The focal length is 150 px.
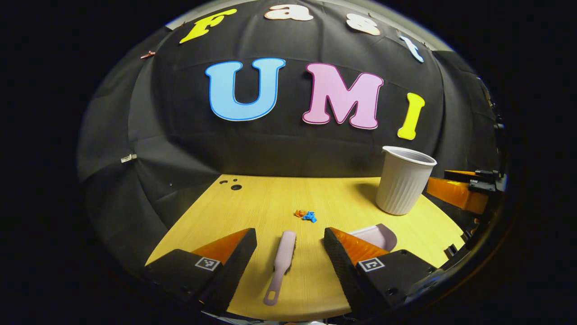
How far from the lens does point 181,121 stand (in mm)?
512

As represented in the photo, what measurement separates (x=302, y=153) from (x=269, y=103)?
0.923 feet

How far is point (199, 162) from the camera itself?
63.6cm

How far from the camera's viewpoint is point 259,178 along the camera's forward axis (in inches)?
28.22

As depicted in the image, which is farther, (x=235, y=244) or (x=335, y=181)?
(x=335, y=181)

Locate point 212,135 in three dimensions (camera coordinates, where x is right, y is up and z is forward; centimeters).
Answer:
(-33.9, 15.1, 57.0)

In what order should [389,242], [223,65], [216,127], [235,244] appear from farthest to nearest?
[216,127]
[223,65]
[389,242]
[235,244]

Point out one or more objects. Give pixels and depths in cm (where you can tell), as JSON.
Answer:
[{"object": "wooden desktop", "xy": [270, 198], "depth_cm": 55.0}, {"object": "bin", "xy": [403, 180], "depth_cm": 36.4}, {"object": "dustpan", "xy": [378, 235], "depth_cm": 32.9}, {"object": "small pale pink broom", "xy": [281, 264]}]

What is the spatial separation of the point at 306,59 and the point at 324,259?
0.746 meters

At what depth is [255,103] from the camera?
502 millimetres

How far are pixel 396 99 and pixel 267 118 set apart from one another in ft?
2.040

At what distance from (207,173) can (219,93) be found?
1.471 feet

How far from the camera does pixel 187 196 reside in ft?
1.844

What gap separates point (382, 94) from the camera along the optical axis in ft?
1.529

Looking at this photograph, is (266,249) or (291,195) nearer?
(266,249)

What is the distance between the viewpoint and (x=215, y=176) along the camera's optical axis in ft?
2.253

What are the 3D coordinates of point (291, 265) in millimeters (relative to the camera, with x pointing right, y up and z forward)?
(9, -272, 267)

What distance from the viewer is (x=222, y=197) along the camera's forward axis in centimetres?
53.4
